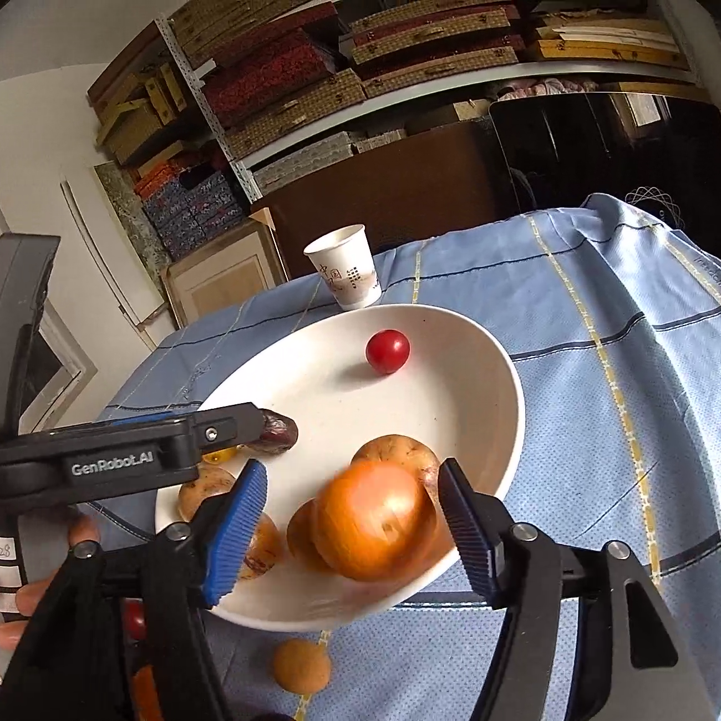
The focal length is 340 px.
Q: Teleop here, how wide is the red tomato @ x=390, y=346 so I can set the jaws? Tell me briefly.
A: Something like 3.3 cm.
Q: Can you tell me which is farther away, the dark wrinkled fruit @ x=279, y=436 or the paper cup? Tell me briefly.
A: Probably the paper cup.
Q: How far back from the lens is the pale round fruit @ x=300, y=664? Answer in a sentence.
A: It's 10.8 cm away.
